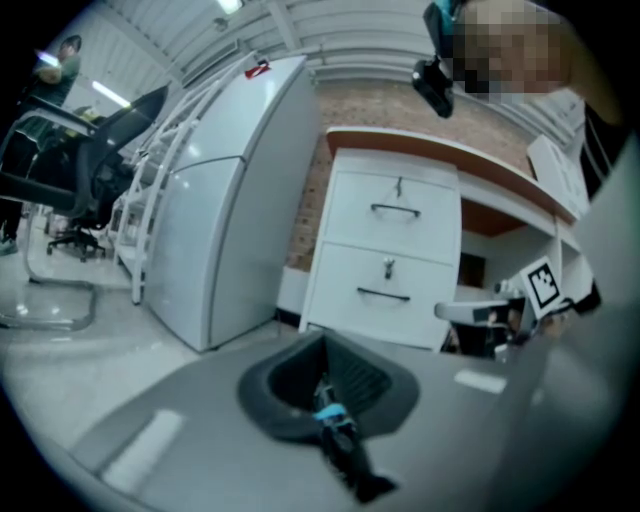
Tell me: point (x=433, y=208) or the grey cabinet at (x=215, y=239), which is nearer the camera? Point (x=433, y=208).
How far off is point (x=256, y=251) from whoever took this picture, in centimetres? 60.4 cm.
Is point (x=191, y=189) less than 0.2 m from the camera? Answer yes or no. No.
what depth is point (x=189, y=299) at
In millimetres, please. 373 mm.
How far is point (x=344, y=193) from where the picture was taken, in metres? 0.345 m.
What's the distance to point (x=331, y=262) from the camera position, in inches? 13.1 in.
